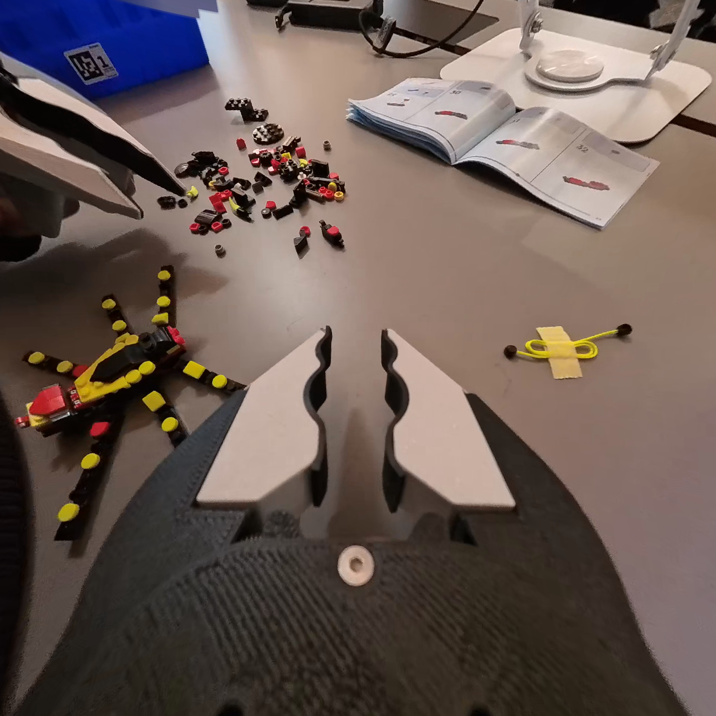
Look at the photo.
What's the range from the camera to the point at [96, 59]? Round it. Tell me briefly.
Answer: Close to 35 cm.
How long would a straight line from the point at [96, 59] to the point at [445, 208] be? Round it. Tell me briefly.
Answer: roughly 45 cm
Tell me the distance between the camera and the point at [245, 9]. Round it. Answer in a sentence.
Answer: It's 49 cm away.
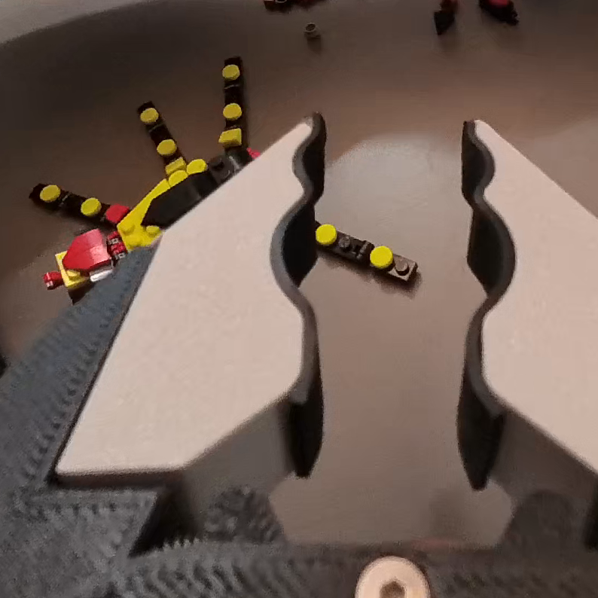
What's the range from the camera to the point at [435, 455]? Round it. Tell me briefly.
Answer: Close to 19 cm.
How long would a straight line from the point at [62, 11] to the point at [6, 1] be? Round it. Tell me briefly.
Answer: roughly 5 cm
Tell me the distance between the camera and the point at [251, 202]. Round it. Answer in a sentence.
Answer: It's 10 cm away.
